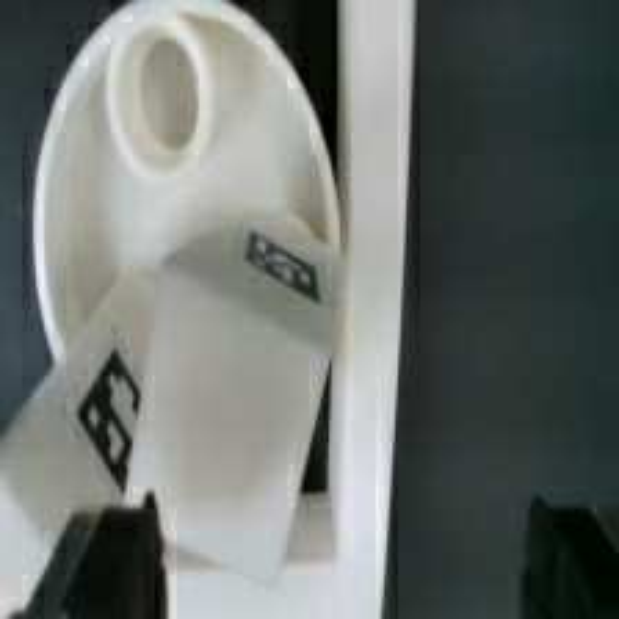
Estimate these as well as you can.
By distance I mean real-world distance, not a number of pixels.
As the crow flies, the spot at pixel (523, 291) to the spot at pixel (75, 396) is 0.179 meters.
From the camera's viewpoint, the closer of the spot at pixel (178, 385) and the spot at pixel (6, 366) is the spot at pixel (178, 385).
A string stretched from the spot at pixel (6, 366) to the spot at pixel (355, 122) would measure 0.147 meters.
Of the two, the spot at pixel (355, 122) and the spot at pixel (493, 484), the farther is the spot at pixel (493, 484).
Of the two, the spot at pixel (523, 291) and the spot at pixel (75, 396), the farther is the spot at pixel (523, 291).
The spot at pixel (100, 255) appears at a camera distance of 0.163 meters.
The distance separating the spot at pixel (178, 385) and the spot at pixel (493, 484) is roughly 0.173 meters.
